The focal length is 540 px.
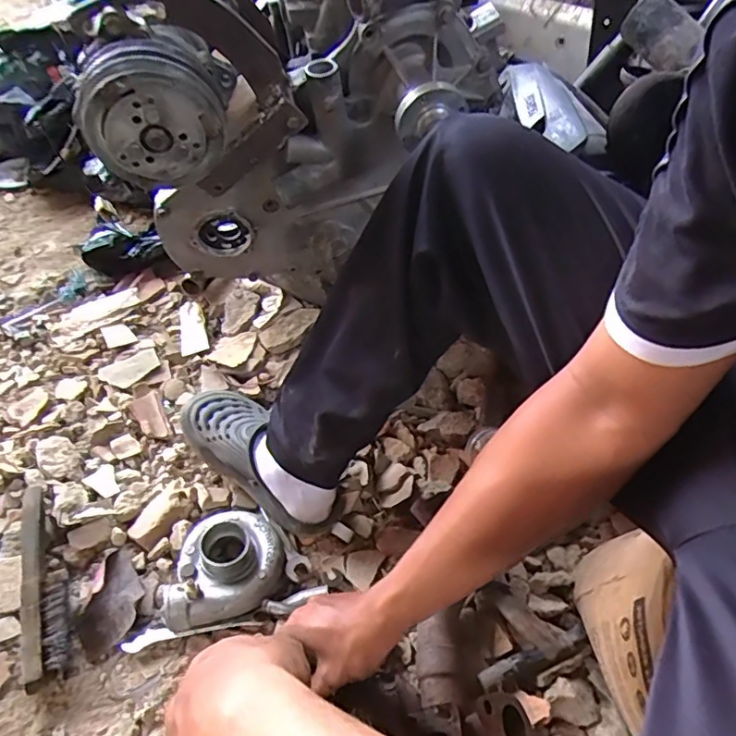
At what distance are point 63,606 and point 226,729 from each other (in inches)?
19.53

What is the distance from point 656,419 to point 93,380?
2.643 ft

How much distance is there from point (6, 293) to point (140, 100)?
2.301 feet

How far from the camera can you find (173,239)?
27.34 inches

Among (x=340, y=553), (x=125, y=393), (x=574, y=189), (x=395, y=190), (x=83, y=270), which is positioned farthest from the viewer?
(x=83, y=270)

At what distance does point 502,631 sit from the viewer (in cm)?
61.7

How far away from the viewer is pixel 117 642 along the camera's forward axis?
2.018ft

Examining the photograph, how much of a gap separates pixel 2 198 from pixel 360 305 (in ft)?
3.247

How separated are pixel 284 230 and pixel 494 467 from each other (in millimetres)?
465

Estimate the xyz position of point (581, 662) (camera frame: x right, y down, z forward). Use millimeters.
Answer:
(235, 324, 597)

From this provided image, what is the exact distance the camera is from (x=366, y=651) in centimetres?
45.7

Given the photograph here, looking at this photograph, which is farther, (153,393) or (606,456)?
(153,393)

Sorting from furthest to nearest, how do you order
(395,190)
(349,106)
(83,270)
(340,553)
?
(83,270)
(340,553)
(349,106)
(395,190)

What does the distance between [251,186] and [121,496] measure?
43.8cm

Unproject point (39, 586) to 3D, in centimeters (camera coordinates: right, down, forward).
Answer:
(-36.8, 24.5, 60.8)

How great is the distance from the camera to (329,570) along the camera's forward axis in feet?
2.266

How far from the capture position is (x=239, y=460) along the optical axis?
2.321 ft

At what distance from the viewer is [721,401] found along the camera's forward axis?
35.6cm

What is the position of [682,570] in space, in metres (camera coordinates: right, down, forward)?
(0.197, 0.127, 0.340)

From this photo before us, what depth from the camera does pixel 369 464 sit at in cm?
79.3

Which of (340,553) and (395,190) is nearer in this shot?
(395,190)

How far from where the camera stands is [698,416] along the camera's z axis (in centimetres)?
36.5

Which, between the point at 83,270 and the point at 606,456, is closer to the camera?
the point at 606,456
